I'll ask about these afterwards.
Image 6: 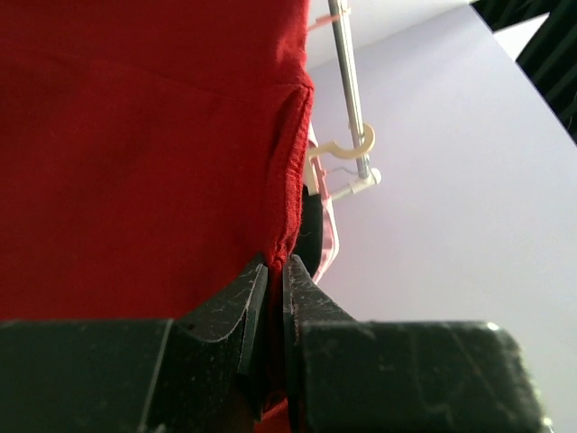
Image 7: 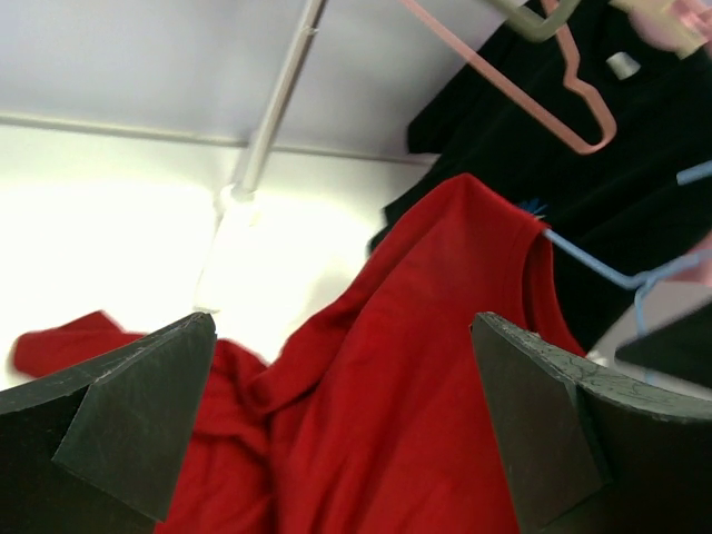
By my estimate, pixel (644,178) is 437 mm from the camera.
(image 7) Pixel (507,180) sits 604 mm from the camera.
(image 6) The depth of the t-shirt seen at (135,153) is 173 mm.
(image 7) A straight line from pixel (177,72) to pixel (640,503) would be 680 mm long.
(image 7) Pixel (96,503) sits 84 mm from the camera.
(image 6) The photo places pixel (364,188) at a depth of 744 mm.
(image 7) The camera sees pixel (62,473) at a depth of 75 mm.
